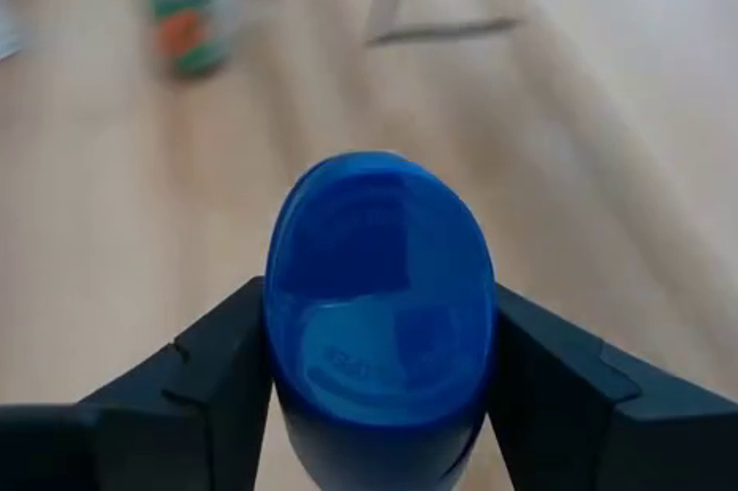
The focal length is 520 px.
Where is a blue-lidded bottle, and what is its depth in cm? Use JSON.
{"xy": [380, 276], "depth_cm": 8.6}
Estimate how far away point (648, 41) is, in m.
0.522
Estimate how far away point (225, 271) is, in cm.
33.3
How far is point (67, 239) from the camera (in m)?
0.332
